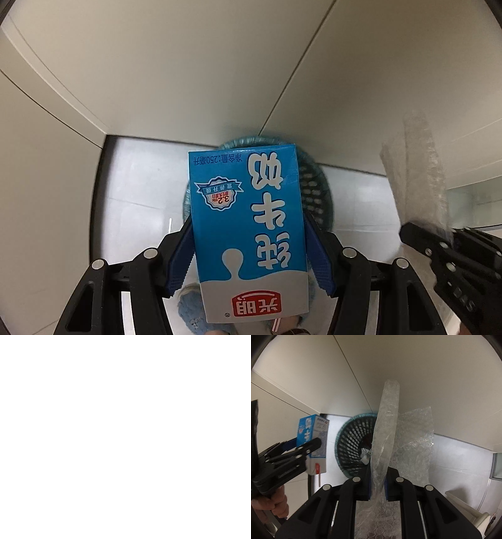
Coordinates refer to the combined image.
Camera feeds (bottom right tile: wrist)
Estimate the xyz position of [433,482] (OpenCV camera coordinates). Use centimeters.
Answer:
(36.1, 30.2, 52.1)

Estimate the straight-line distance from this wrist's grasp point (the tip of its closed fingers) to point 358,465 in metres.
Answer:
0.372

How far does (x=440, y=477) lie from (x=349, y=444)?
2.016 ft

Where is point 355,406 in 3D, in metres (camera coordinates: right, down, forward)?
(-0.100, -0.129, 0.380)

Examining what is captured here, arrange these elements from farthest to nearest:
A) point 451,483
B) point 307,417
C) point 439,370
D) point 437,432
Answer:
1. point 451,483
2. point 437,432
3. point 307,417
4. point 439,370

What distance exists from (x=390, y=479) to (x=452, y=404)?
0.797 feet

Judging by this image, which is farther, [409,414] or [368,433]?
[368,433]

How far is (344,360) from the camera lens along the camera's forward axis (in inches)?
5.42

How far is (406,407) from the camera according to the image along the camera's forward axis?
0.288 m

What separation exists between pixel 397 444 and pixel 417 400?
0.543 feet

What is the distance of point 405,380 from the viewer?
17.2 cm

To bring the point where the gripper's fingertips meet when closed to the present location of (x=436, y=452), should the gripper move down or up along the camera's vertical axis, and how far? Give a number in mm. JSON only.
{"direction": "down", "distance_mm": 65}

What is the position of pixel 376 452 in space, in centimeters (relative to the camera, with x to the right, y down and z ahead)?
(-0.3, 1.5, 9.4)

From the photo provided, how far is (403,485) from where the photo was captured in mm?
68

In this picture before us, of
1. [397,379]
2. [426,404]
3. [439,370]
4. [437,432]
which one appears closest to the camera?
[439,370]

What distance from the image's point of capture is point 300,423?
0.480 feet

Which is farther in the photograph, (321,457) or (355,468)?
(355,468)

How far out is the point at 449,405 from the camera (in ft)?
0.643

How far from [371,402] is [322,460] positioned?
24.2 centimetres

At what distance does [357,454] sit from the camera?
54.3 cm

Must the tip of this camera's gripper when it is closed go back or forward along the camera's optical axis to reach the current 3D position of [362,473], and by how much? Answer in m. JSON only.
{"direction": "back", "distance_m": 0.042}

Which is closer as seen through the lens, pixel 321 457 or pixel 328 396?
pixel 321 457

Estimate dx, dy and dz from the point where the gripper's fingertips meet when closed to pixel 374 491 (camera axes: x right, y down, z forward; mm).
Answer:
(-6, 20, -39)

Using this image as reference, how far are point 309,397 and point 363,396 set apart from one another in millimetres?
285

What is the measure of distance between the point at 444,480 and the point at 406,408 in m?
0.575

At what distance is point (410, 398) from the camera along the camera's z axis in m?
0.237

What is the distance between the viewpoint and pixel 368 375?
18.1cm
